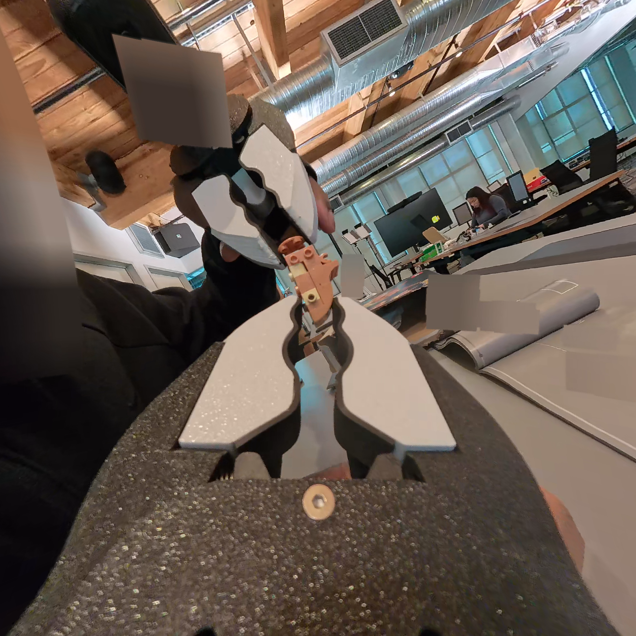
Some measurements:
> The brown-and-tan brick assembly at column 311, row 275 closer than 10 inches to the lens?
yes
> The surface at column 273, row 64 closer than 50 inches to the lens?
no
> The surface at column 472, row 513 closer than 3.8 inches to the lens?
yes
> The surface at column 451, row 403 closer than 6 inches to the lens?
yes
